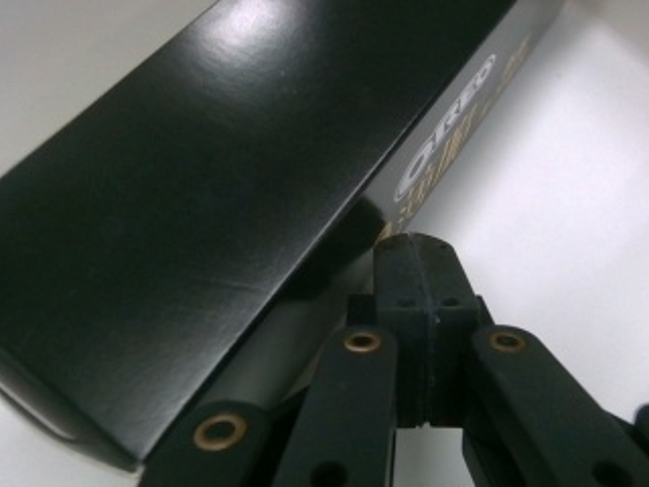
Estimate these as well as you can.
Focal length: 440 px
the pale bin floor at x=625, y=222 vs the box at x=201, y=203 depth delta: 1.7 inches
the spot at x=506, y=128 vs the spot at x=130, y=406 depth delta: 2.9 inches
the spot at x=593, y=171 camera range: 5.2 inches
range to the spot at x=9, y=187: 3.3 inches
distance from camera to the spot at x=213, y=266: 3.1 inches
